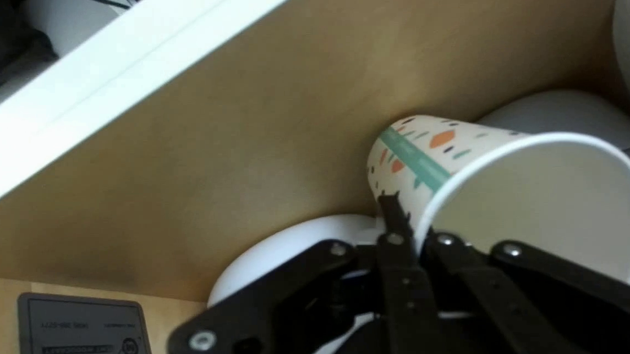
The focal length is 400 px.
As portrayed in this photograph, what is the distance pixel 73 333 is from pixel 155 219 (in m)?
0.078

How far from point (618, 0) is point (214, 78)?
0.721 feet

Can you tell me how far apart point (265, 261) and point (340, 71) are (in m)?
0.144

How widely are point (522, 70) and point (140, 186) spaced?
0.750 feet

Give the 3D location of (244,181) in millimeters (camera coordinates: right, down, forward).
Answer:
(-38, 2, 221)

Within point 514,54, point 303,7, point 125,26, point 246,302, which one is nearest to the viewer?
point 246,302

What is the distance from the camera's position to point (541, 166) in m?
0.200

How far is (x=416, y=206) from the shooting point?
0.490ft

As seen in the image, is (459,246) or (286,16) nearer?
(459,246)

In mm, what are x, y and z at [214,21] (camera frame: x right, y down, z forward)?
(-37, -57, 150)

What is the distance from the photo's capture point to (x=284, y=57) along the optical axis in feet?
0.532

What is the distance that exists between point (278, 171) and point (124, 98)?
0.306 feet

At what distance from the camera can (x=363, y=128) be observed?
0.227 meters

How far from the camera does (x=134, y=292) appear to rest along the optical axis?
0.906 ft

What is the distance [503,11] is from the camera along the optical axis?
0.194m

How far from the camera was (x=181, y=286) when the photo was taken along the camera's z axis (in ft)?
0.986

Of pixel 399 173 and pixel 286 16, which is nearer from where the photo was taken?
pixel 286 16

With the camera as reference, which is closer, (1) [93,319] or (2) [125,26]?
(2) [125,26]

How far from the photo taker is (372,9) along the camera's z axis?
159mm

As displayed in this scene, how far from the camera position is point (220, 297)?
28.4cm

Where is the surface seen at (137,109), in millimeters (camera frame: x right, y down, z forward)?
(-67, -26, 153)

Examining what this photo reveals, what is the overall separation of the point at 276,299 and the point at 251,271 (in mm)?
181

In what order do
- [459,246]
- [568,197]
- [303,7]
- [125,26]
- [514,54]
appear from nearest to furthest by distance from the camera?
[459,246], [303,7], [125,26], [568,197], [514,54]
